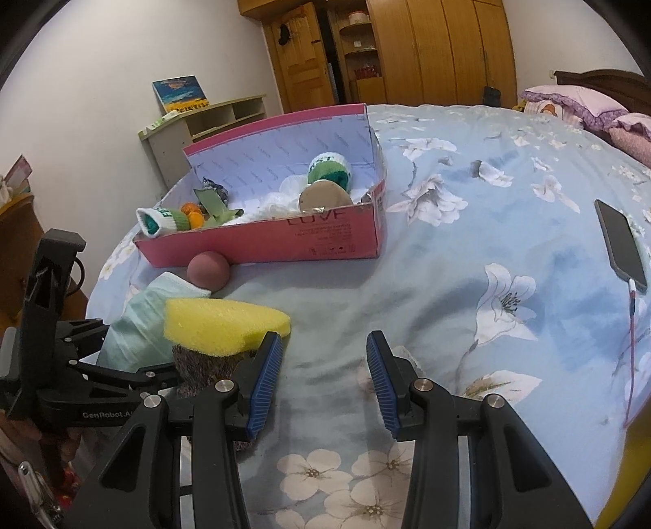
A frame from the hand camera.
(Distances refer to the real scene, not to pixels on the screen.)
Compute the norm of the vector from point (370, 62) to point (519, 151). Tell me briefly.
roughly 121.8 inches
What's the distance to point (157, 355) from the camera position? Answer in a sentence.
Point (157, 355) sits about 5.9 inches away.
In the actual world, point (525, 255) is how far from point (157, 355)? Answer in a sentence.
I get 11.9 inches.
Estimate how far from the lens point (370, 62) is. Tell me briefly.
Roughly 89.5 inches.
Distance of point (519, 151) from the lens? Tell me briefly.
Close to 12.6 inches.
Depth reading at point (295, 283)? Tell me briefly.
Maybe 7.8 inches.
What's the camera depth reading for point (525, 255)? Answer in a sentence.
The camera is 6.3 inches from point (525, 255).
How far is point (396, 459) from me, looking through this camera? Answer in a sentence.
I'd estimate 4.0 inches.
